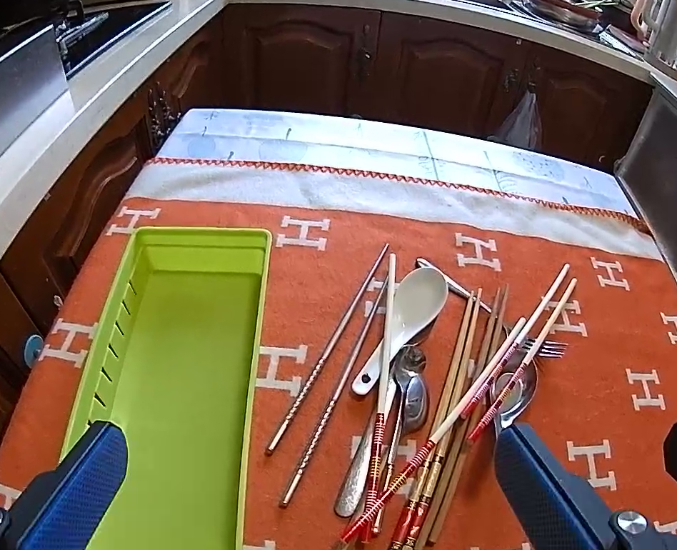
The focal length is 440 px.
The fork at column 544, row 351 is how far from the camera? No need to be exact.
34cm, roughly.

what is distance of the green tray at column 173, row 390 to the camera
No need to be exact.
About 30cm from the camera.

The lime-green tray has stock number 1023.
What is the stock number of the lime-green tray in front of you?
The lime-green tray's stock number is 1023.

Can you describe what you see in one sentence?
A pile of chopsticks, spoons and a fork lies beside an empty lime-green tray on an orange cloth patterned with white H shapes, with dark wooden cabinets behind.

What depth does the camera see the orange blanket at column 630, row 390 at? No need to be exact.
Its depth is about 34cm.

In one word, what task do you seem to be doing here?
Sorting

